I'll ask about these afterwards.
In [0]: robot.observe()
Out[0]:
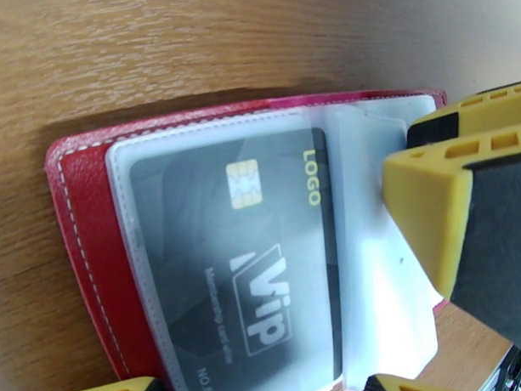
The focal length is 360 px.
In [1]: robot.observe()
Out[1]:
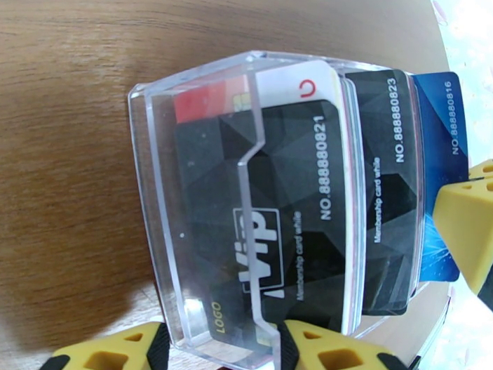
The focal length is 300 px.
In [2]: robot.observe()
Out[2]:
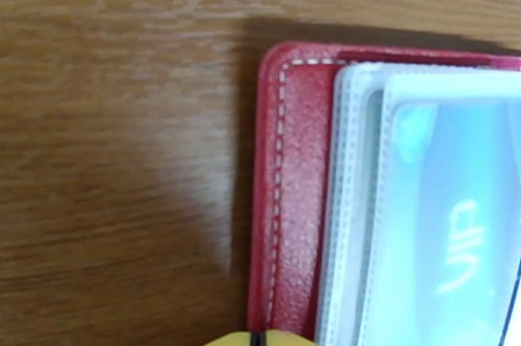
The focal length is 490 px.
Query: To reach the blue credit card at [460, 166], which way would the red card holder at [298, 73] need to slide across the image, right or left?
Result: right
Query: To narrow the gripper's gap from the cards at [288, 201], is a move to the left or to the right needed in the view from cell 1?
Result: right
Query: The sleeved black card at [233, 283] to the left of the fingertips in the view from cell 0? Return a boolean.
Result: true
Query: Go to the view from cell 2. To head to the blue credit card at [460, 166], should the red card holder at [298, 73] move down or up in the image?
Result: down
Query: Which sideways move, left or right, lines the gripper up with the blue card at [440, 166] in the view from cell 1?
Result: right
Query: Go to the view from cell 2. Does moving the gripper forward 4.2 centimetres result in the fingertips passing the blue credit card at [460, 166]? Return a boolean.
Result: true
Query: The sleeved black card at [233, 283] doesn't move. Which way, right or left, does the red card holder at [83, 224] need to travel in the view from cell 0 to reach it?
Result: right
